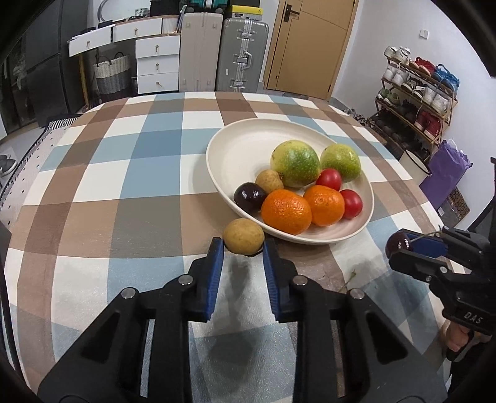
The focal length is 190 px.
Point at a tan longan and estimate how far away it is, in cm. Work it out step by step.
Location: (243, 236)
Edge pixels: (238, 254), (248, 220)
Size in pixels = √((248 - 238)² + (254 - 220)²) = 35 px
Actual size ≈ 2.6 cm
Distance = focal length × actual size / size in pixels = 190 × 2.6 / 35 = 14.1 cm
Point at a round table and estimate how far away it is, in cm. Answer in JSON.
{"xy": [93, 198], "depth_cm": 17.8}
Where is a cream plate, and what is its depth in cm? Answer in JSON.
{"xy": [236, 146], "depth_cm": 26.5}
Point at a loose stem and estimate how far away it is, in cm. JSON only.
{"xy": [349, 277], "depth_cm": 15.8}
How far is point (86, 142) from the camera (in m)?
0.245
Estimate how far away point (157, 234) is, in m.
0.167
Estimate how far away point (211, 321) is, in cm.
12.4
